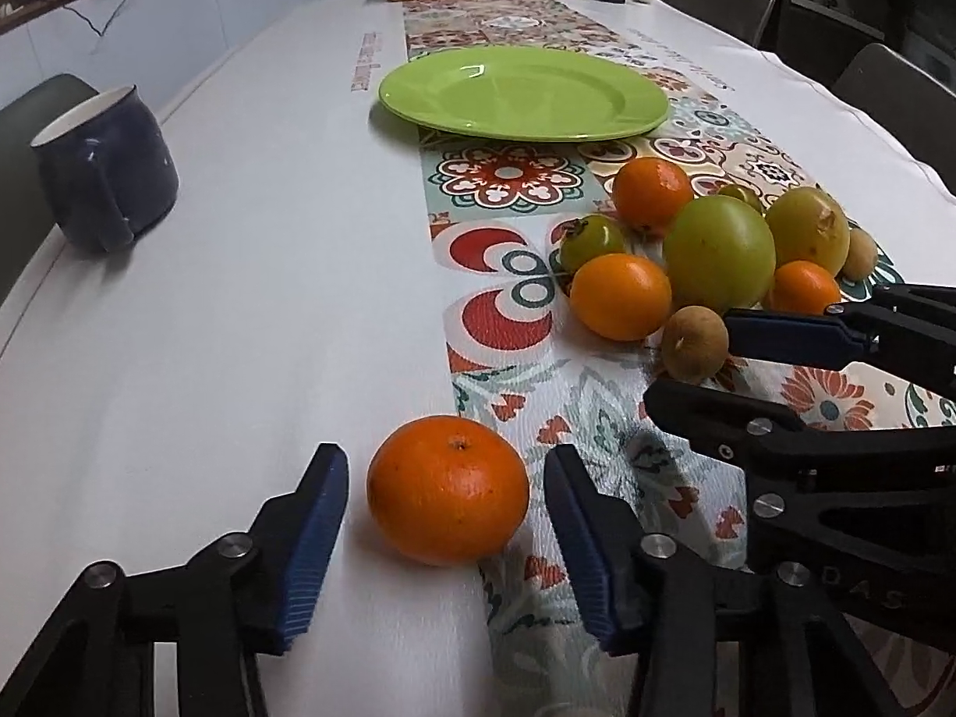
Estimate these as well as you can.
- Is a small rightward camera yaw a good way to centre the dark blue mug at (106, 167)?
- no
- Counting items across the picture from one side, which side, right or left, should you count from for the dark blue mug at (106, 167) to be counted before the orange at (448, 487)?
- left
- If a depth image from this camera shows near things brighter, would the dark blue mug at (106, 167) appear darker than the orange at (448, 487)?
- yes
- After turning the picture upside down, would the orange at (448, 487) end up nearer the bottom edge than the dark blue mug at (106, 167)?
- no
- Under the rule 'ignore the orange at (448, 487) unless it is the nearer of it and the dark blue mug at (106, 167) to the lens', is the orange at (448, 487) ignored?
- no
